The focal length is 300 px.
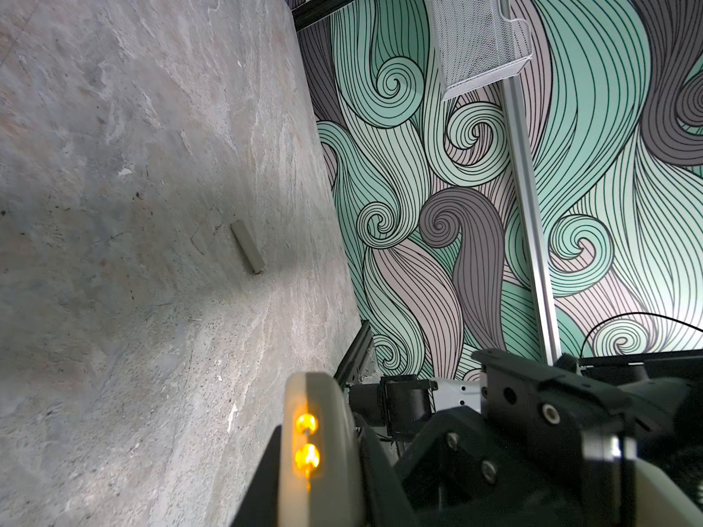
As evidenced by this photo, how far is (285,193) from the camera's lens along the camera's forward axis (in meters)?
0.453

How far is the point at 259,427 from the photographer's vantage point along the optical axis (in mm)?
285

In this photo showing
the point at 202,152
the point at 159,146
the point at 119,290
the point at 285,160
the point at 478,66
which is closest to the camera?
the point at 119,290

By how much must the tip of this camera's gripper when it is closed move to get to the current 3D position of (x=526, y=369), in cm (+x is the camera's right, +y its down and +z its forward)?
(8.7, -0.9, 4.6)

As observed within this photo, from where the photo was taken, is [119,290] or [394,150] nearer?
[119,290]

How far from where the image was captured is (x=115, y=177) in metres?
0.190

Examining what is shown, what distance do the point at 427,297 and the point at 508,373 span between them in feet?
2.112

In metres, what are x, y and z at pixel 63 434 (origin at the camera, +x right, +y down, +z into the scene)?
(-0.148, 0.082, 0.134)

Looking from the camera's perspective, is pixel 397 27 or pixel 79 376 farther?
pixel 397 27

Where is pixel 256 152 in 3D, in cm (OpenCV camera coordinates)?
(-13.0, -14.0, 39.0)

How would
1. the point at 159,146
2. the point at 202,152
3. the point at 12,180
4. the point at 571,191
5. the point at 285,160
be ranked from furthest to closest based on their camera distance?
the point at 571,191 → the point at 285,160 → the point at 202,152 → the point at 159,146 → the point at 12,180

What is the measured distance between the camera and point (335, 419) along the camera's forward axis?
75 millimetres

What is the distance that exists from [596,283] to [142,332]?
83.1 centimetres

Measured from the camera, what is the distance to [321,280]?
0.531 meters

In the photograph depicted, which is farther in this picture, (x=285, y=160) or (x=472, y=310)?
(x=472, y=310)

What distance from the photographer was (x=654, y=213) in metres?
0.656

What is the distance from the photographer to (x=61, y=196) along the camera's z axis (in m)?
0.155

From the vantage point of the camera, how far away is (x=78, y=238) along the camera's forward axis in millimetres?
159

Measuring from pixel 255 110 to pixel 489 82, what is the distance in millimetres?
495

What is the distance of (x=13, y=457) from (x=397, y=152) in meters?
0.756

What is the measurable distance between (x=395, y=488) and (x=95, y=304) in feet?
0.618

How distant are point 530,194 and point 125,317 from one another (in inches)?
28.81

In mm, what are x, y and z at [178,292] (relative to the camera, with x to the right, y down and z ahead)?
(-138, 21, 221)

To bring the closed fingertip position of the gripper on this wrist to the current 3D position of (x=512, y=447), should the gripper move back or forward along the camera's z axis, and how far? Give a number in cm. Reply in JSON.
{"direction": "forward", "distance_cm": 4.0}

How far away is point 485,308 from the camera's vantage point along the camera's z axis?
2.450ft

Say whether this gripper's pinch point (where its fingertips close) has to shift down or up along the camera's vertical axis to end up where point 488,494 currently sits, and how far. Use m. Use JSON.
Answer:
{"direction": "down", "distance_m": 0.031}

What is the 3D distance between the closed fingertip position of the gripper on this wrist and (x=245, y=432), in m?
0.216
